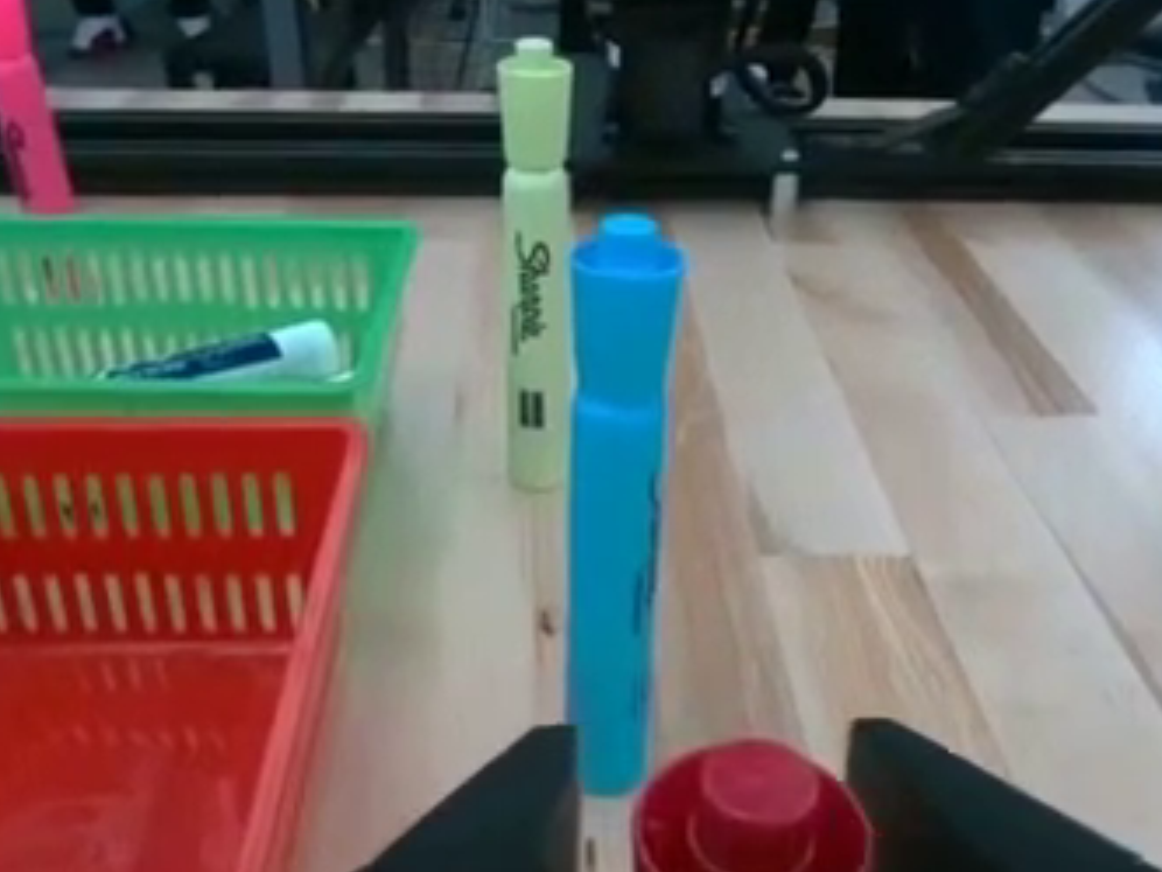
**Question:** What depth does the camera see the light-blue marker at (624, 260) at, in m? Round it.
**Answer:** 0.18

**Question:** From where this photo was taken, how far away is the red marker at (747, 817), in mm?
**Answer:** 82

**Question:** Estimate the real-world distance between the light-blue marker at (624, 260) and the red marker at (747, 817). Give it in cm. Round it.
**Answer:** 12

